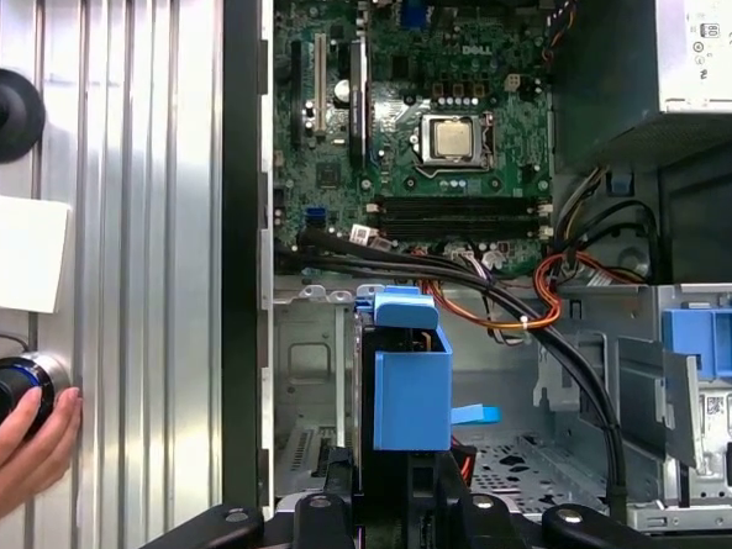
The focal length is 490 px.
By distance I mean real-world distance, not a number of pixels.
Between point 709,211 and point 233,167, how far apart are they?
365 mm

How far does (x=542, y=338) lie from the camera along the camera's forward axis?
13.73 inches

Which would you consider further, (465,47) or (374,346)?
(465,47)

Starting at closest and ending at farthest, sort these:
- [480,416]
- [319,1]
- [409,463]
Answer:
1. [409,463]
2. [480,416]
3. [319,1]

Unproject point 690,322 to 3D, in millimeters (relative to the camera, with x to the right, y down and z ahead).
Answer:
(184, 27, 275)

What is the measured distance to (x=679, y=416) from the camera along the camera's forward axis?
261mm

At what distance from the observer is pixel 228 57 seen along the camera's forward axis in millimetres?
267

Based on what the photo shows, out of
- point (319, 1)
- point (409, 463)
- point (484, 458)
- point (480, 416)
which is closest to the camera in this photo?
point (409, 463)

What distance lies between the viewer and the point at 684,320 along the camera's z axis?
27.4 centimetres

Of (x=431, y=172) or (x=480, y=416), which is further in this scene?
(x=431, y=172)

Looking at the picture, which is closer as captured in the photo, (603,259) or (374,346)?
(374,346)

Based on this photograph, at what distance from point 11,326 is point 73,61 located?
9.58 inches

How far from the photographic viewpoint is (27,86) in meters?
0.428

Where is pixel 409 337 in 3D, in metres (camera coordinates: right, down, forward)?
(0.011, 0.016, 0.125)

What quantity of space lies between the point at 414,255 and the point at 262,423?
0.534 ft

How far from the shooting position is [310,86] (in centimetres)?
42.3

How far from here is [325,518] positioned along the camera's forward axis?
98mm

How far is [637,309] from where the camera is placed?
0.307 meters

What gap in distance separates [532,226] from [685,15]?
17.9 centimetres

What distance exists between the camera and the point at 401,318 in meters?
0.122

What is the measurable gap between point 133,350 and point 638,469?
1.312ft

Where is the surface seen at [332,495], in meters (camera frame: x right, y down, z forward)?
(-0.008, 0.051, 0.111)

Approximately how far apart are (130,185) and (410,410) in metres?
0.400
